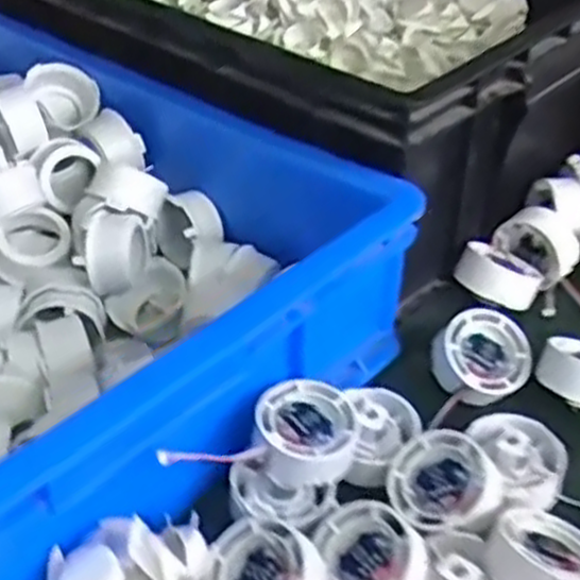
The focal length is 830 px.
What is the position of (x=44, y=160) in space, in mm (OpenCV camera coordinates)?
(-167, -88, 561)

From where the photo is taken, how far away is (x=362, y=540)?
0.40 metres

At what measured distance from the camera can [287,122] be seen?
1.706 ft

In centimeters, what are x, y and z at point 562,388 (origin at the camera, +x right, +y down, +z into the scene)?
(15.9, 5.7, 48.5)

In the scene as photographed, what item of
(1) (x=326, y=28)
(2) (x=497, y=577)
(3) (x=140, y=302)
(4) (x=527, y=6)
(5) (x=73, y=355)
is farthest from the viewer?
(4) (x=527, y=6)

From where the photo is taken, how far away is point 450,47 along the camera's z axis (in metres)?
0.68

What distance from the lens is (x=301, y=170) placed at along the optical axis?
523mm

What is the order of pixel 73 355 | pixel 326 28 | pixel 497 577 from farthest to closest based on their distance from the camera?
1. pixel 326 28
2. pixel 73 355
3. pixel 497 577

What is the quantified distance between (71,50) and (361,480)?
0.40 meters

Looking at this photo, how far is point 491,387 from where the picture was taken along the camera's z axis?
0.49 meters

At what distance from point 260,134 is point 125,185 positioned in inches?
3.70

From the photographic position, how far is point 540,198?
604 mm

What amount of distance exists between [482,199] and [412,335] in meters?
0.11

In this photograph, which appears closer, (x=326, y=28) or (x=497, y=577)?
(x=497, y=577)

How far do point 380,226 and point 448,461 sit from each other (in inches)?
5.15

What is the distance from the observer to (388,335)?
20.54 inches

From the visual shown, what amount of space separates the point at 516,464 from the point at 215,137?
0.959 ft

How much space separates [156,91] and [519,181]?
10.62 inches

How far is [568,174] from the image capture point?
2.013 ft

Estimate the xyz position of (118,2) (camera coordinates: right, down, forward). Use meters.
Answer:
(-0.126, -0.212, 0.611)

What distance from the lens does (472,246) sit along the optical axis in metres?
0.56

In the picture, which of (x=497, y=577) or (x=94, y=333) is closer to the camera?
(x=497, y=577)

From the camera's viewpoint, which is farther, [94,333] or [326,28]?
[326,28]
